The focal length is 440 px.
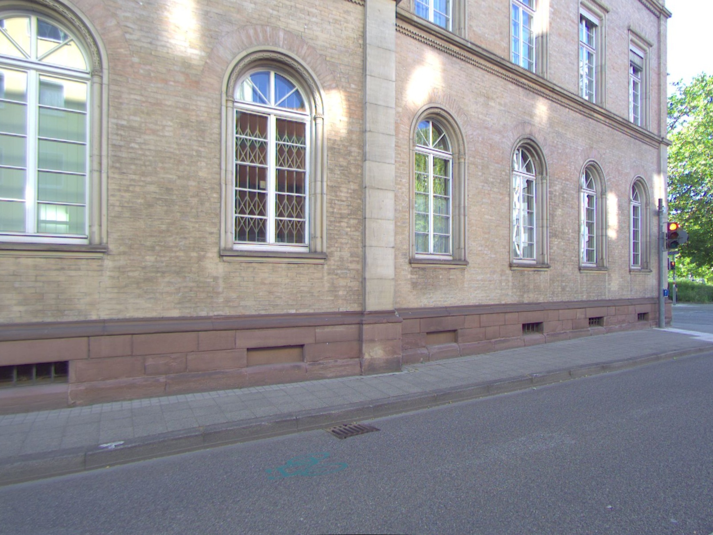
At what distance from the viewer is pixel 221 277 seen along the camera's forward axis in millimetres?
6020

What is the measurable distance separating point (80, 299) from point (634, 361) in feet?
31.0

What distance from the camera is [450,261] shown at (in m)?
8.50

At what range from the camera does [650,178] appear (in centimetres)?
1431

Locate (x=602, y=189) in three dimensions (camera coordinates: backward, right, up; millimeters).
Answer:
(-12260, 6958, 2122)

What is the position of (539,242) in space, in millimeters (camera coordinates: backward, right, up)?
(-10477, 4412, 576)

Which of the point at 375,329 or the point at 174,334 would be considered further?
the point at 375,329

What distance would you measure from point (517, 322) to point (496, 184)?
296 cm

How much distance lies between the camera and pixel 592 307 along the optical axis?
11.7 meters

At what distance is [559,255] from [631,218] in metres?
5.32

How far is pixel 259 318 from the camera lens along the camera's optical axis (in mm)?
6179

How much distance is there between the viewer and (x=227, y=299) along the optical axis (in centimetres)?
605

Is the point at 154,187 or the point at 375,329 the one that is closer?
the point at 154,187

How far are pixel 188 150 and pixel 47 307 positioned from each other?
8.03 feet

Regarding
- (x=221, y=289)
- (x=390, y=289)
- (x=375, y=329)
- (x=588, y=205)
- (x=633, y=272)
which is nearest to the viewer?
(x=221, y=289)

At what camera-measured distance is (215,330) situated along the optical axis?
19.2 feet

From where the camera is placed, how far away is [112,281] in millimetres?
5443

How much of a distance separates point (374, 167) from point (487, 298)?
393 centimetres

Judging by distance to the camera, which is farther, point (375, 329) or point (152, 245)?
point (375, 329)

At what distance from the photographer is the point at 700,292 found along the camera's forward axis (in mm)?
30152

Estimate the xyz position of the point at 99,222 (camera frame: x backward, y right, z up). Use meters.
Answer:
(-5.34, -3.08, 0.52)

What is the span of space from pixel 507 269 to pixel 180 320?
6.80m

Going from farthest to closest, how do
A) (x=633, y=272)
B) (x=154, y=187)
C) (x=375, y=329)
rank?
(x=633, y=272), (x=375, y=329), (x=154, y=187)
